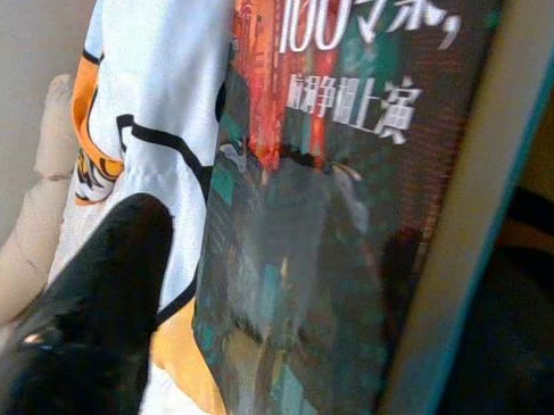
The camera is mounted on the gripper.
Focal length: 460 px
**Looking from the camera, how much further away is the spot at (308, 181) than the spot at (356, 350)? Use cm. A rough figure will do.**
2 centimeters

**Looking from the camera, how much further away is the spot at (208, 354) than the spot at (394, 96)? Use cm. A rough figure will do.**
11 centimeters

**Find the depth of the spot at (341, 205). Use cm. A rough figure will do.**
8 centimeters

